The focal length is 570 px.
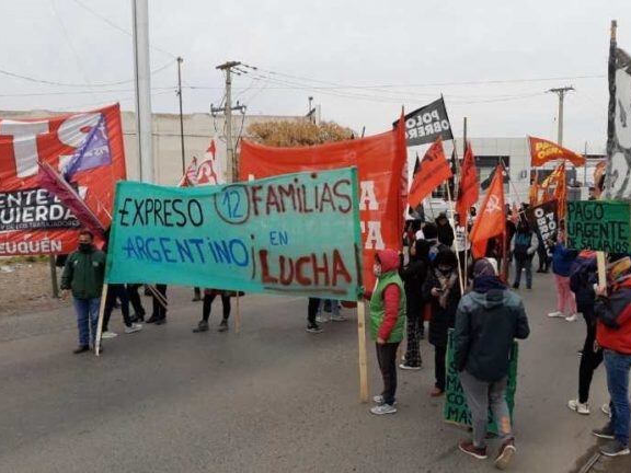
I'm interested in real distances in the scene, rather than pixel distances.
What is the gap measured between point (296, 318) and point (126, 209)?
3523 mm

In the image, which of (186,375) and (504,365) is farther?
(186,375)

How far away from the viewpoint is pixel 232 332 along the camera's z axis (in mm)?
9255

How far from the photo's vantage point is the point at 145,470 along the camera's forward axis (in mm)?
4712

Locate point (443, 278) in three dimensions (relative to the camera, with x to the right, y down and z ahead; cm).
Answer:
(135, 45, 601)

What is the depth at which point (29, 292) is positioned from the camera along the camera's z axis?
44.0 ft

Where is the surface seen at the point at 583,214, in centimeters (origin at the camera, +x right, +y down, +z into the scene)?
(247, -21, 517)

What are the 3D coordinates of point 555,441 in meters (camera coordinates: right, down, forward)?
(2.15, 1.84, 5.01)

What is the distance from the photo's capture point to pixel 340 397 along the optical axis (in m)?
6.22

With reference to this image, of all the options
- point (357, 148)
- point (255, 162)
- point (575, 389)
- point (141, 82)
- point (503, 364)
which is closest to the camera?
point (503, 364)

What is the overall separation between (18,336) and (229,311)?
3257 mm

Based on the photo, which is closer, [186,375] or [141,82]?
[186,375]

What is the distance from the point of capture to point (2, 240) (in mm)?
9725

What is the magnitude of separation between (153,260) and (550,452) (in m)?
5.62

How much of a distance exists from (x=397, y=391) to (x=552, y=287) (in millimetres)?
8133

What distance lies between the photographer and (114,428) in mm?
5572

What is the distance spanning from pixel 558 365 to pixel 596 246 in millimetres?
2746

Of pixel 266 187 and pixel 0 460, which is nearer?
pixel 0 460

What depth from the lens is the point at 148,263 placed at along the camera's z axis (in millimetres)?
8187

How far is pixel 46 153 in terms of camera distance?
10.1 m

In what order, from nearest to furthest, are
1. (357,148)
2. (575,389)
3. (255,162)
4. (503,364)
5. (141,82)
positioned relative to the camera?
(503,364)
(575,389)
(357,148)
(255,162)
(141,82)

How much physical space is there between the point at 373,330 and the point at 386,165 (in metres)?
2.79

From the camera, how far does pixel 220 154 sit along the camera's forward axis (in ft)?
38.3
